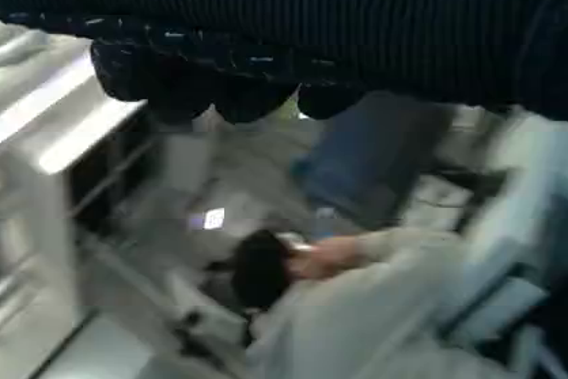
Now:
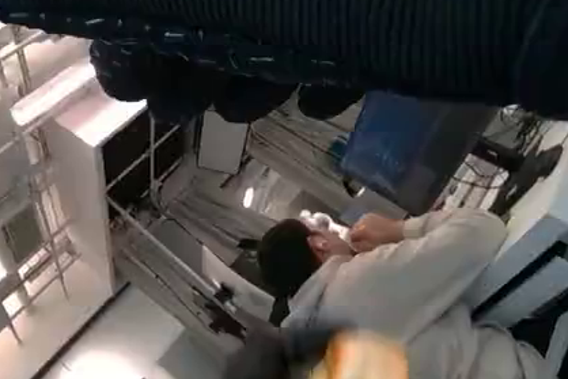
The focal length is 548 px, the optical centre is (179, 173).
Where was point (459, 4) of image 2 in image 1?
on the gripper
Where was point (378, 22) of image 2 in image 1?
on the gripper
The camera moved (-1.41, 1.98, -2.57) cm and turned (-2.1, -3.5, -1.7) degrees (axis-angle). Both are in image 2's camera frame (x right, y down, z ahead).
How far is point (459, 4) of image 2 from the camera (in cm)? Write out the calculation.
In image 1: it moves with the camera, so can't triangulate
Depth: about 5.9 cm
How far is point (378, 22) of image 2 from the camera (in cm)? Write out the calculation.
In image 1: it moves with the camera, so can't triangulate
Depth: about 6.3 cm
